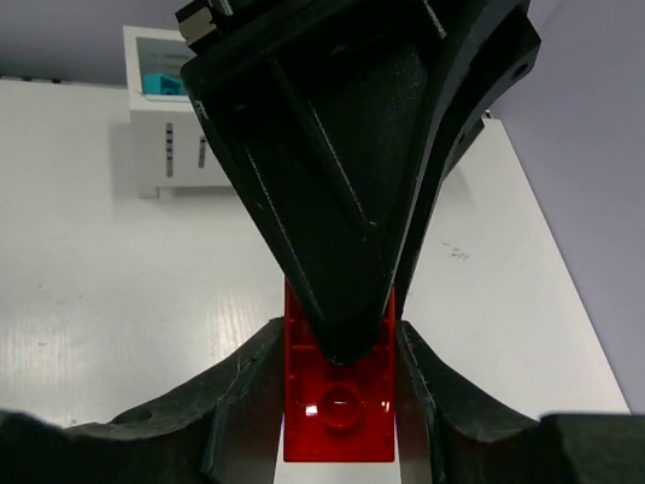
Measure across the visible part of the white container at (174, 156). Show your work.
Physical size ≈ 15.2 cm
Opposite edges: (160, 30), (183, 186)
Size in the image = √((183 − 160)² + (186 − 30)²) = 158 px
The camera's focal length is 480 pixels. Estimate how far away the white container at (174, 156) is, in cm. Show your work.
Distance from the camera = focal length × physical size ÷ size in the image = 480 × 15.2 ÷ 158 = 46.2 cm
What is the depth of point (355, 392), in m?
0.134
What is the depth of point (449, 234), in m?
0.630
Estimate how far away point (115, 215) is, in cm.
49.3
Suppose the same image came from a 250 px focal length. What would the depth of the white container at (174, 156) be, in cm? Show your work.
Distance from the camera = focal length × physical size ÷ size in the image = 250 × 15.2 ÷ 158 = 24.1 cm
